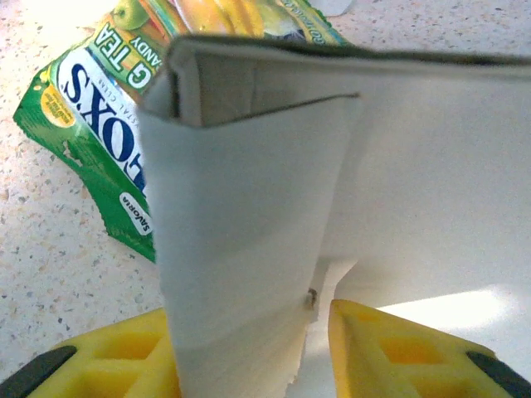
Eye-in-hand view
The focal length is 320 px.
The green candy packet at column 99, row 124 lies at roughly 15.4cm from the camera.
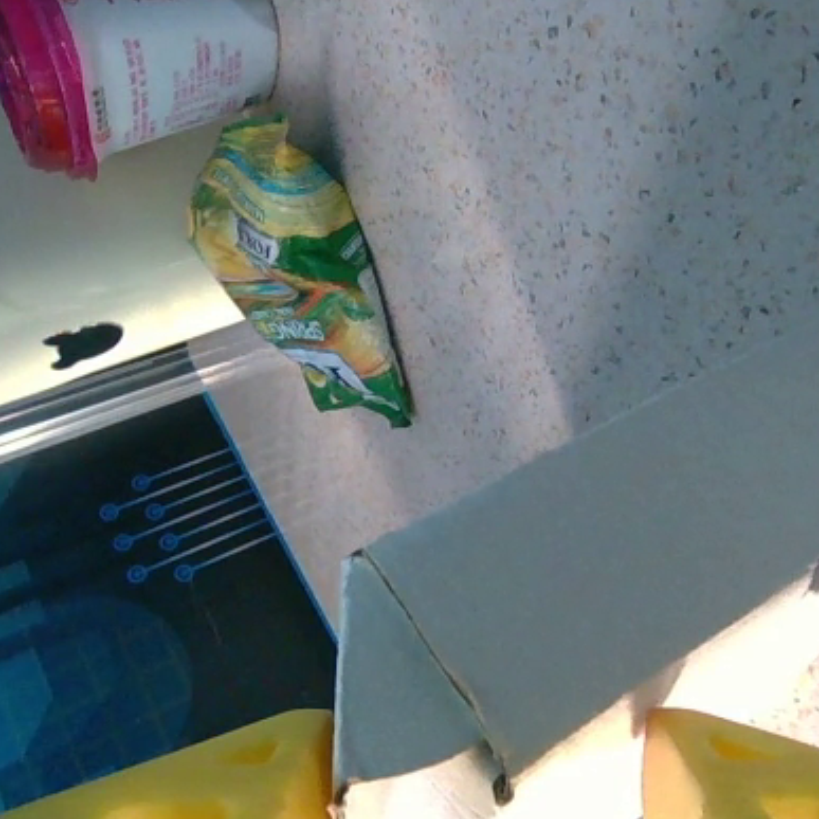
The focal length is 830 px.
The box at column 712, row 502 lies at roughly 9.9cm from the camera.
